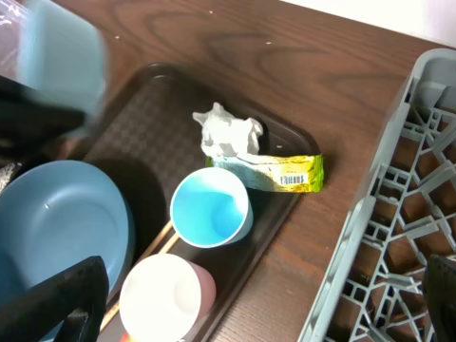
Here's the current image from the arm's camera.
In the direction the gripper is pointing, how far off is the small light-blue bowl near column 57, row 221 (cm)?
About 26.4 cm, forward only.
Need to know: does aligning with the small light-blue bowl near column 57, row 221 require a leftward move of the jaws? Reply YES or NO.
YES.
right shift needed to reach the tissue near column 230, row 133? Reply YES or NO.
NO.
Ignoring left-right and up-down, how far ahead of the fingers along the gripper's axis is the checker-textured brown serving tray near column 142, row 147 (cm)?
It's 32.4 cm.
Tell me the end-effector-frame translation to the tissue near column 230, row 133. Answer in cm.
The TCP reaches the tissue near column 230, row 133 after a tool-frame translation of 4.7 cm to the left, 4.5 cm down and 28.9 cm forward.
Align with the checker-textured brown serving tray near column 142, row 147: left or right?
Left, I think.
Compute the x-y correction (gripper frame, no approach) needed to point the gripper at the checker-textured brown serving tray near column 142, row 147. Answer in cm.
It's 17.4 cm to the left and 7.7 cm down in the gripper's frame.
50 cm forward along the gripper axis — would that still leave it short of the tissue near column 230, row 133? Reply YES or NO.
NO.
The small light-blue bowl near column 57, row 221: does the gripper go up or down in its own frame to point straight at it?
In the gripper's frame, pointing straight at the small light-blue bowl near column 57, row 221 requires the gripper to move down.
